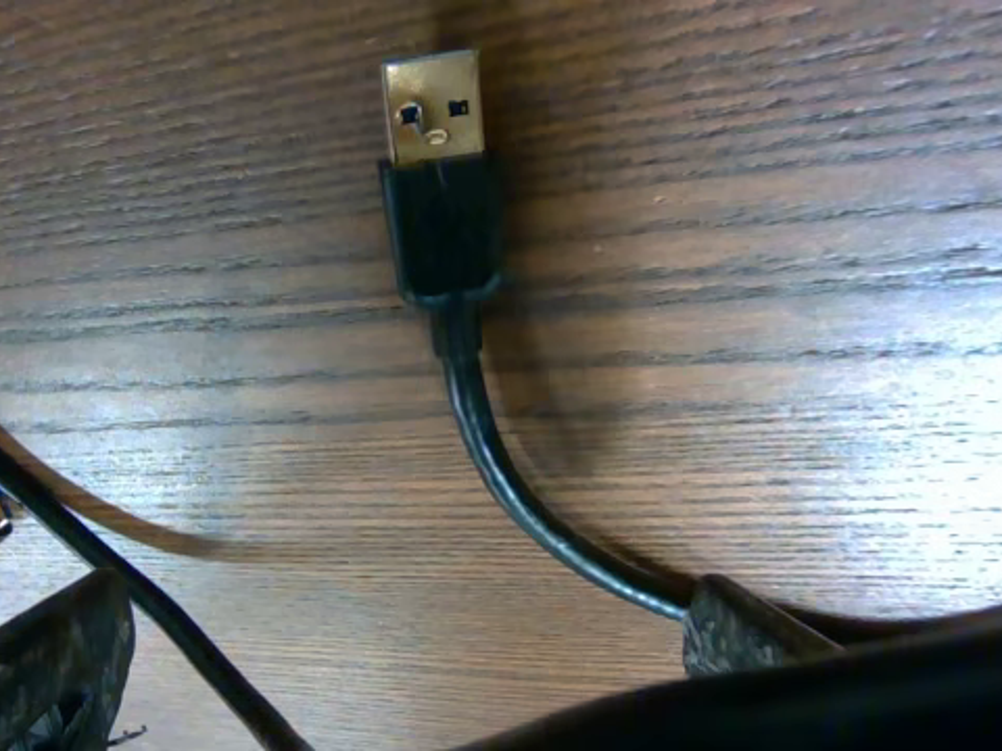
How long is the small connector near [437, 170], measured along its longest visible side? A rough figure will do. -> I'd put the small connector near [437, 170] at 3 cm.
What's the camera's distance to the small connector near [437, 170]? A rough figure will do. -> Its depth is about 9 cm.
